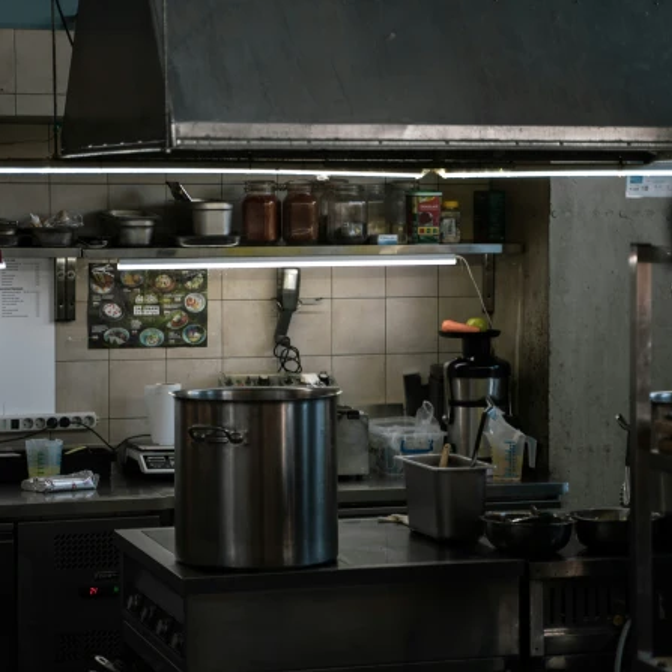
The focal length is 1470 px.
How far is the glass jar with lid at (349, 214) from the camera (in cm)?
601.2
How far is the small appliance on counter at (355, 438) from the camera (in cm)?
571.5
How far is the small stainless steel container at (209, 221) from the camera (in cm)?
580.1
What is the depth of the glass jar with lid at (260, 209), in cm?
598.0
